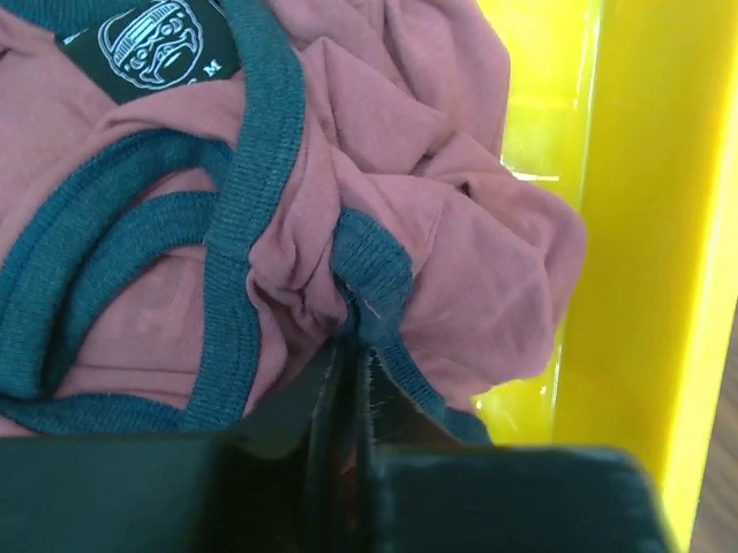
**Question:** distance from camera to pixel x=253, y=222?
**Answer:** Roughly 112 mm

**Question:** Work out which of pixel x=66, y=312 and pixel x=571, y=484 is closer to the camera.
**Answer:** Pixel x=571, y=484

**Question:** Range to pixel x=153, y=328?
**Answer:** Roughly 126 mm

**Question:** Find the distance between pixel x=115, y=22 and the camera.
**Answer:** Roughly 124 mm

